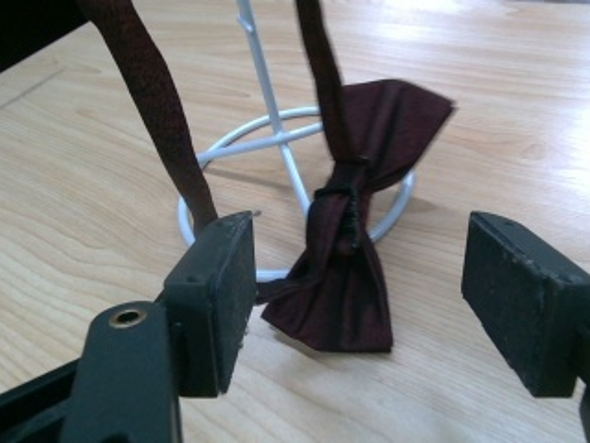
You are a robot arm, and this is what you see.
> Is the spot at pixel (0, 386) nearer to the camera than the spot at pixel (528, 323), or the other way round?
The spot at pixel (528, 323) is nearer the lens.
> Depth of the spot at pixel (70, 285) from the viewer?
That's 22.1 centimetres.
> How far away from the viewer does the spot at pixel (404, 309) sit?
16.8 centimetres or so.
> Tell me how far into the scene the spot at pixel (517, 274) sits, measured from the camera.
It's 7.7 centimetres away.
